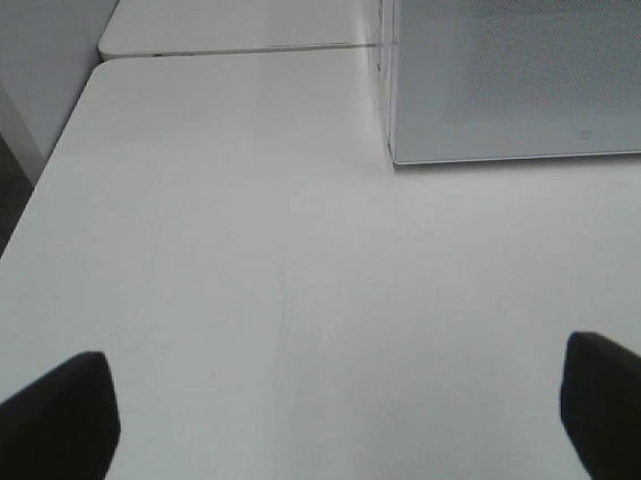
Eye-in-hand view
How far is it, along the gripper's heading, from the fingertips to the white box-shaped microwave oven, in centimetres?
37.9 cm
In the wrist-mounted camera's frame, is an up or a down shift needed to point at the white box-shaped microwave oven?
up
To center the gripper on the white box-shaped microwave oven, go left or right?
right
